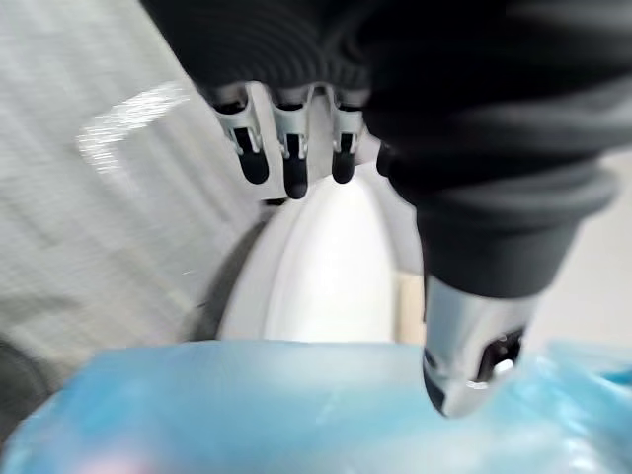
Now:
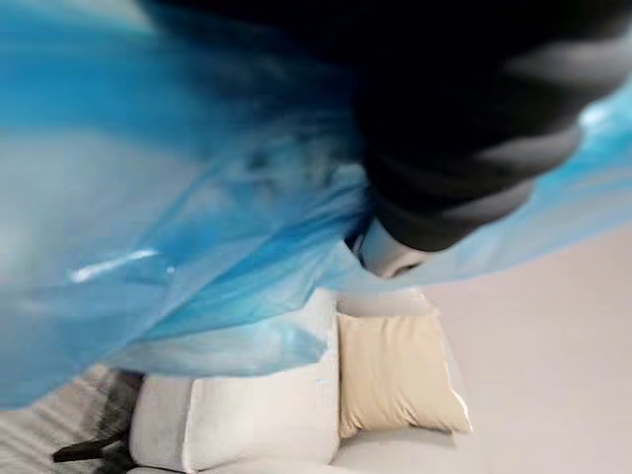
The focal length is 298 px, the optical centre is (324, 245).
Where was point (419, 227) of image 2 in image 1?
on the gripper
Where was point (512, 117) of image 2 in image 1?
on the gripper
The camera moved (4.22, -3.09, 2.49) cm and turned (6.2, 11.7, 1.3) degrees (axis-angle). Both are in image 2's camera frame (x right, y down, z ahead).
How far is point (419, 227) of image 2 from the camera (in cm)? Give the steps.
Same point in image 1: it moves with the camera, so can't triangulate
Depth ≈ 5.9 cm
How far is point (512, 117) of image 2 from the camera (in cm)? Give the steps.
Same point in image 1: it moves with the camera, so can't triangulate
Depth ≈ 3.9 cm
